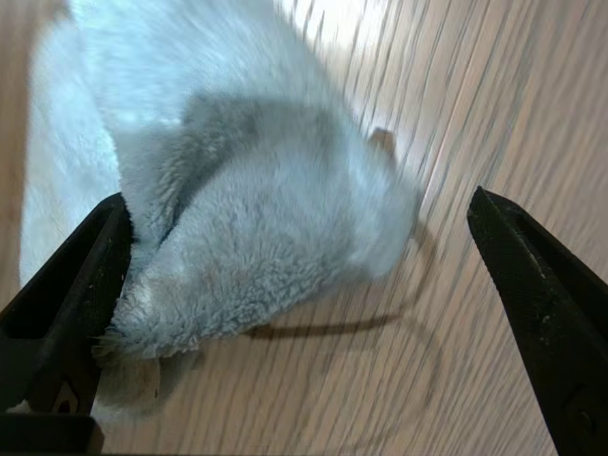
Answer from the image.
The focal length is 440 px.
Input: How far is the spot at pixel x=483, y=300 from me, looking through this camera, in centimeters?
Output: 24.1
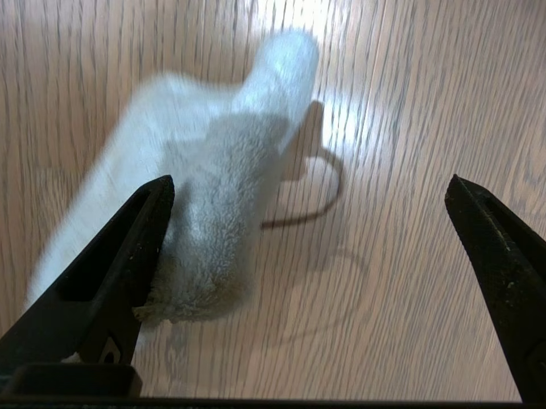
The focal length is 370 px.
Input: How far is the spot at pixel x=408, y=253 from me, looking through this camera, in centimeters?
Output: 33.3
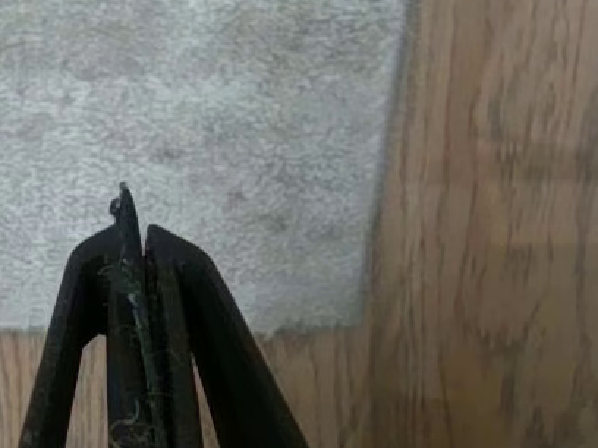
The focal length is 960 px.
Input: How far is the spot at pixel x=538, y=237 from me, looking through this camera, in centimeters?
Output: 53.0
